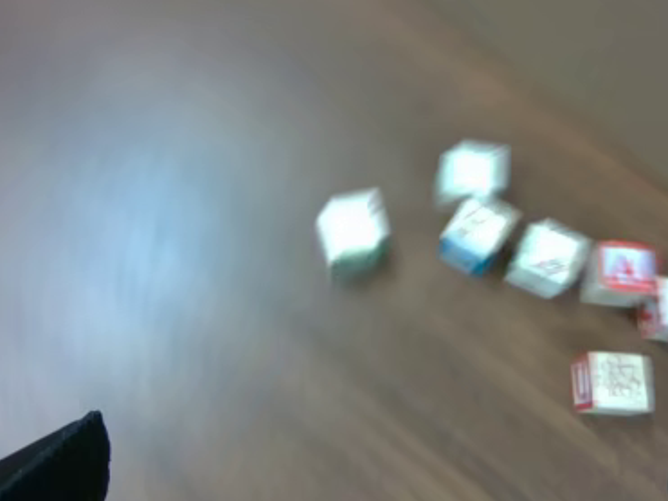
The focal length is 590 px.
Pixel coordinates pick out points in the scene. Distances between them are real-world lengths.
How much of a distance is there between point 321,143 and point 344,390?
0.159 metres

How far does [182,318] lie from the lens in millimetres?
344

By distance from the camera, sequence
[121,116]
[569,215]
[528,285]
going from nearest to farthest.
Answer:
[528,285]
[569,215]
[121,116]

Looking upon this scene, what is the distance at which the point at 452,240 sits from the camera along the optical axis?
13.11 inches

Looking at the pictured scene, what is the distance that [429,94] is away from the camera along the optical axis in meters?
0.398

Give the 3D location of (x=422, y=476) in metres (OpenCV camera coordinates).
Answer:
(0.048, 0.120, 0.310)

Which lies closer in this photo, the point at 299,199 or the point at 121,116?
the point at 299,199

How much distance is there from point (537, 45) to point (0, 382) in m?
0.402

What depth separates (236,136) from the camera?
1.270 ft

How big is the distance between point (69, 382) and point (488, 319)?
0.236 m

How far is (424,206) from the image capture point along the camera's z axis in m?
0.367

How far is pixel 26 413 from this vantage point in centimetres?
32.7

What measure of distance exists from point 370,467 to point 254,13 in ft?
1.039

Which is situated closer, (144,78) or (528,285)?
(528,285)

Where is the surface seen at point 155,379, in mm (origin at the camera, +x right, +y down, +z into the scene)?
(-96, 70, 332)

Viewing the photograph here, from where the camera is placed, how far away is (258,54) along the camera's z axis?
1.348 ft

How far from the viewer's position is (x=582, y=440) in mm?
314

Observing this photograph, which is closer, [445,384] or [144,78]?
[445,384]

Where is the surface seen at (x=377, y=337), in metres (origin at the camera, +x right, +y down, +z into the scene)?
(0.026, 0.050, 0.338)

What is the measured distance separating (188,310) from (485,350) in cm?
17.3

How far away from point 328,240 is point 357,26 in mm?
182

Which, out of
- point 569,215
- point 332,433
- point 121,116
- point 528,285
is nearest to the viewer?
point 332,433

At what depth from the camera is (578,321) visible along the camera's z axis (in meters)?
0.338
